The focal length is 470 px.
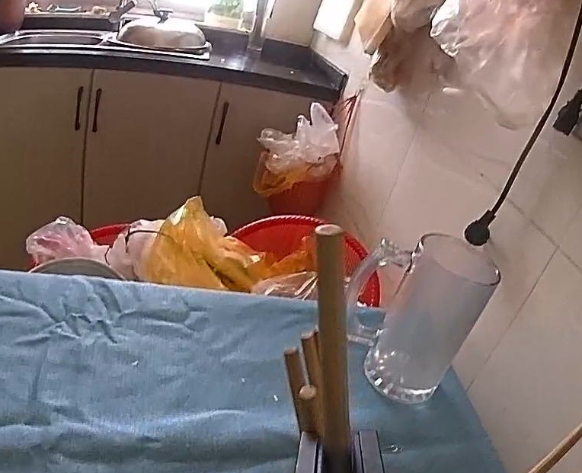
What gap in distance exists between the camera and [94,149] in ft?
4.21

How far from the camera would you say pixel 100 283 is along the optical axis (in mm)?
459

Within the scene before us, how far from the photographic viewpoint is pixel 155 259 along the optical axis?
0.76 meters

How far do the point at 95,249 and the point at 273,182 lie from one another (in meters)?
0.54

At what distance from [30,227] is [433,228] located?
123.1cm

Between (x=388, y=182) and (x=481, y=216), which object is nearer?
(x=481, y=216)

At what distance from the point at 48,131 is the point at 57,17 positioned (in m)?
0.62

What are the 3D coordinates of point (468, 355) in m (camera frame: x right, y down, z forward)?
(0.257, 0.168, 0.631)

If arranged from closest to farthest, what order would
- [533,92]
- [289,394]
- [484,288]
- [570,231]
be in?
[484,288], [289,394], [570,231], [533,92]

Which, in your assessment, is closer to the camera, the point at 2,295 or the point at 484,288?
the point at 484,288

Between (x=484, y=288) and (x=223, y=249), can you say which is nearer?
(x=484, y=288)

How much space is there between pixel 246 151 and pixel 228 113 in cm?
13.4

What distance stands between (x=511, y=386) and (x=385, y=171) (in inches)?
22.13

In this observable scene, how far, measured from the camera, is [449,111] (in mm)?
775

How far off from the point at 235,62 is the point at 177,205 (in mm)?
467

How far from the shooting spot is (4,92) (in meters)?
1.13

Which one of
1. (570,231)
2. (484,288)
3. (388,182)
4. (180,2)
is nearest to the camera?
(484,288)

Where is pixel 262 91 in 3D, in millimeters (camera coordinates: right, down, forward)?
(-86, -416, 1293)

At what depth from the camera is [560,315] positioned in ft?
1.56

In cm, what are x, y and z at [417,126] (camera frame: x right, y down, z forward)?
(23.8, -21.9, 87.4)

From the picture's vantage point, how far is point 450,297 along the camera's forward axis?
1.223 feet

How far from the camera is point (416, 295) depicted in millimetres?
389

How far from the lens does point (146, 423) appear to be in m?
0.33
